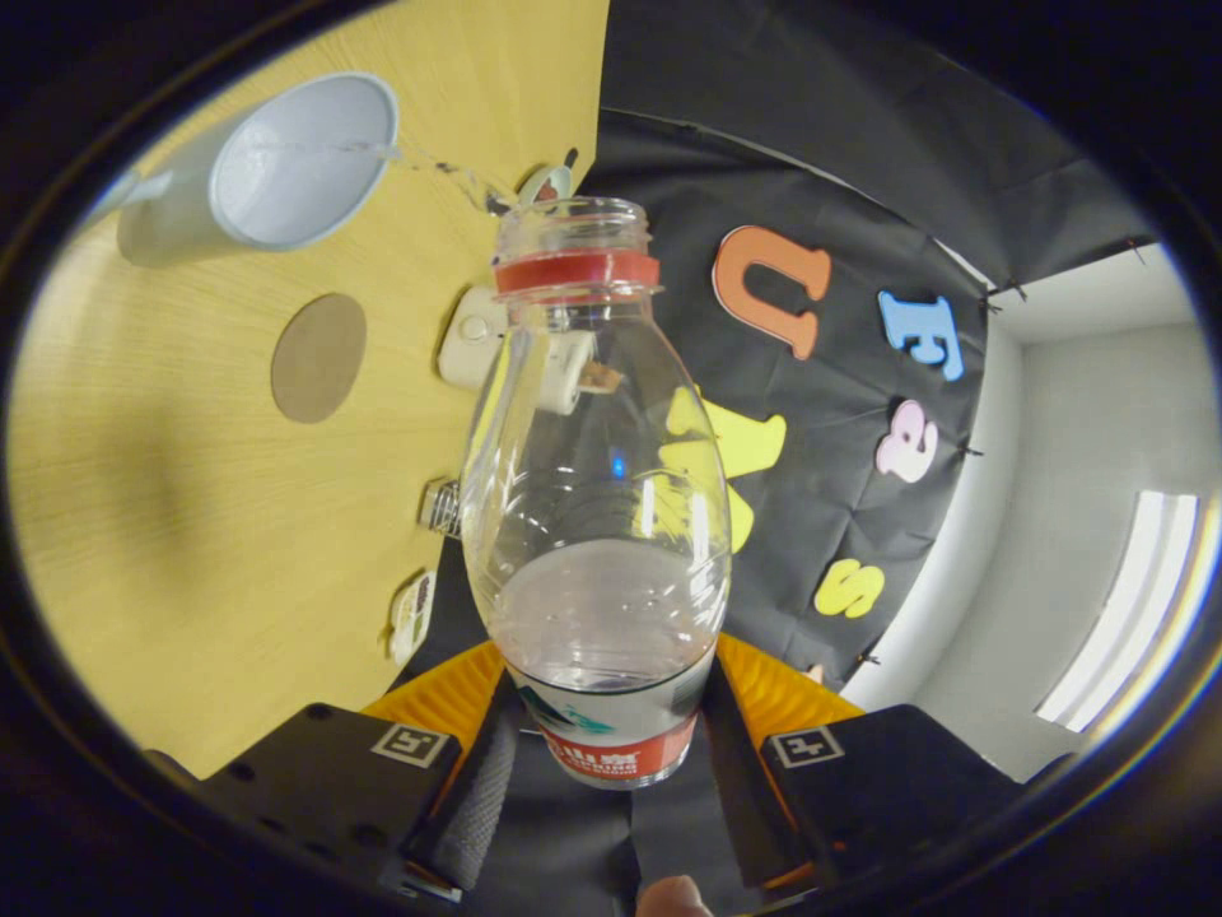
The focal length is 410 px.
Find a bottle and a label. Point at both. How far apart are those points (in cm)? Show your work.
Bottle: at (592, 479), depth ≈ 7.9 cm
Label: at (615, 734), depth ≈ 9.3 cm
Difference in the image plane ≈ 8.6 cm
Depth difference = 9.3 − 7.9 = 1.4 cm
Distance = √(difference in the image plane² + depth difference²) = √(8.6² + 1.4²) = 8.7 cm
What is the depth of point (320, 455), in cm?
25.0
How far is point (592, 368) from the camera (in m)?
0.078
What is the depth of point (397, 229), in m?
0.224
